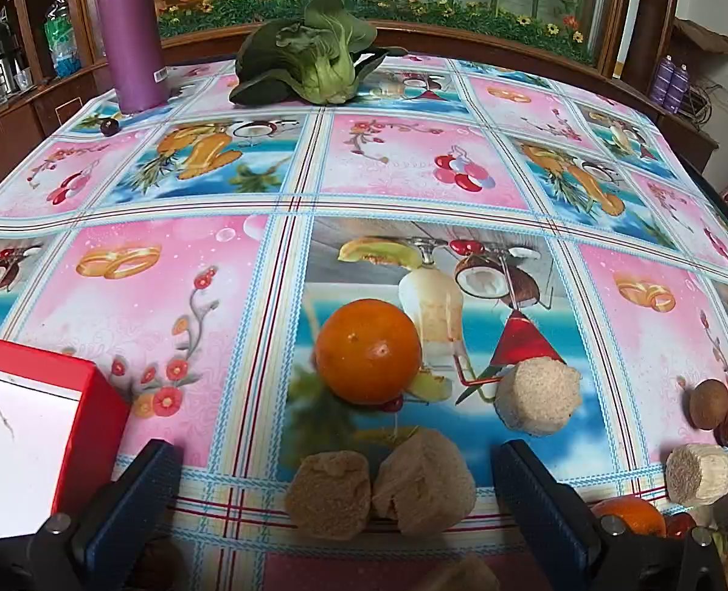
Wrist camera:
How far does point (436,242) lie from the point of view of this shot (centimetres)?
17.5 cm, roughly.

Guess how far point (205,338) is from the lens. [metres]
It's about 0.132 m away.

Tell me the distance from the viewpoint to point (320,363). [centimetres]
The camera is 11.3 cm from point (320,363).

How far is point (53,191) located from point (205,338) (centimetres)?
Around 22.7 cm.

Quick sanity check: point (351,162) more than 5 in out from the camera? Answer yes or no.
yes

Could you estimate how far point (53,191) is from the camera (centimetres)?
It's 21.3 cm away.

